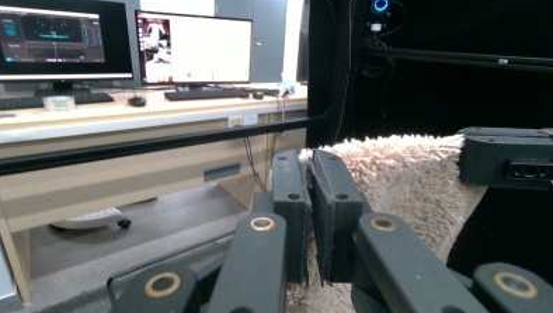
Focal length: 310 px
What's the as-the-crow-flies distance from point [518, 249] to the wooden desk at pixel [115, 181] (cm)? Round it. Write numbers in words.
one hundred fifty-nine centimetres
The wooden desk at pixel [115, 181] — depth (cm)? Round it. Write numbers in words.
one hundred thirty centimetres
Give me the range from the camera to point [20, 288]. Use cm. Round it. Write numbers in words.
one hundred eighteen centimetres
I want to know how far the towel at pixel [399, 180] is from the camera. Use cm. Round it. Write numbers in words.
fifteen centimetres
